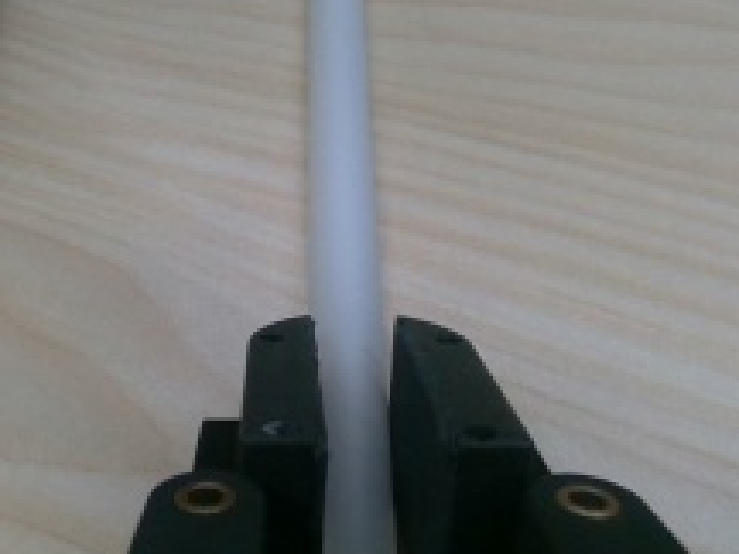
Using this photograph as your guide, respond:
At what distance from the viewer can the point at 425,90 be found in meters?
0.154

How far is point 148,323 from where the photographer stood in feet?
0.400

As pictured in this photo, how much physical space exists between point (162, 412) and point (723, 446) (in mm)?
85

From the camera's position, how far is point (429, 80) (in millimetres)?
156

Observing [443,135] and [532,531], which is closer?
[532,531]

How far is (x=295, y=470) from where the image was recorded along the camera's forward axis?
0.228 ft

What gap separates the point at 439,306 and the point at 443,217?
19 millimetres

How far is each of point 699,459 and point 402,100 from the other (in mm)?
84

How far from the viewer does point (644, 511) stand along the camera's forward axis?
0.219 feet

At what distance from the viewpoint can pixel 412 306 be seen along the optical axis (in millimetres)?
122

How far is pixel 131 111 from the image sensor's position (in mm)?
148

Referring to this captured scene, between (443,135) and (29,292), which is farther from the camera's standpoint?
(443,135)

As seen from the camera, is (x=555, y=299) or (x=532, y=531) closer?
(x=532, y=531)

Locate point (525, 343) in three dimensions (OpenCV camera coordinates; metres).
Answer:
(0.025, 0.011, 0.124)

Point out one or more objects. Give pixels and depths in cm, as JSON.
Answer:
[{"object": "thin white rod", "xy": [343, 172], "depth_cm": 13.5}]

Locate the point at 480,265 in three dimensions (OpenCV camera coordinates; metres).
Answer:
(0.019, -0.002, 0.132)

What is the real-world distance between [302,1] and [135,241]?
0.072 meters

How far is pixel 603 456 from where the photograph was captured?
0.113 m
